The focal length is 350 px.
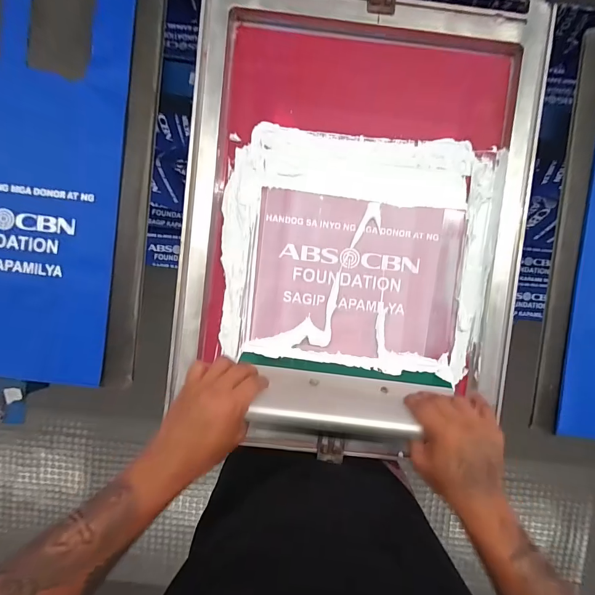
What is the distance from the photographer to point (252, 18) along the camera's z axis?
50.5 cm

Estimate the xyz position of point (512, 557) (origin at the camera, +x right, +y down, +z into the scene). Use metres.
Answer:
(0.211, 0.255, 0.318)

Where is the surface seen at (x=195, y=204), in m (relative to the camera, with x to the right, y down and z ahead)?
(-0.138, -0.128, 0.511)

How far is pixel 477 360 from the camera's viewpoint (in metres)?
0.505

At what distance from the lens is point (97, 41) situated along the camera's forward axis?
548 mm

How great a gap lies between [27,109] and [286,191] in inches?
15.40

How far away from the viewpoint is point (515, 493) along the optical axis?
1.386 metres

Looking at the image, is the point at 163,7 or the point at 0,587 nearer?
the point at 0,587

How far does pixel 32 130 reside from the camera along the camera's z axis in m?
0.556

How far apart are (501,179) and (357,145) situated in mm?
211

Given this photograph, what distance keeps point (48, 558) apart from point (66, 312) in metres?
0.433

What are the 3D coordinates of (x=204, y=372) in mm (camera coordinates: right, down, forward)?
(-103, 86, 406)

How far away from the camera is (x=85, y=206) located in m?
0.558

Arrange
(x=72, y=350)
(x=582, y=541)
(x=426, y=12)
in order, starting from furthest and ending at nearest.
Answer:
(x=582, y=541)
(x=72, y=350)
(x=426, y=12)

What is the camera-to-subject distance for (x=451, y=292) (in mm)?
512

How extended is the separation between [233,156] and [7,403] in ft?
1.669

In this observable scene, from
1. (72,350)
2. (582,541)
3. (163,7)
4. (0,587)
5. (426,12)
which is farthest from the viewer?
(582,541)

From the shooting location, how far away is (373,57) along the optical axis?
1.641ft

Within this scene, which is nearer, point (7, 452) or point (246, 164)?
point (246, 164)

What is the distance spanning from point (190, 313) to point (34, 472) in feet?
4.632

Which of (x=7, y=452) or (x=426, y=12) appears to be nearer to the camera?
(x=426, y=12)

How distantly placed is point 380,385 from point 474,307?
186 millimetres

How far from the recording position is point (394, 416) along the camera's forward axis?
0.461 m
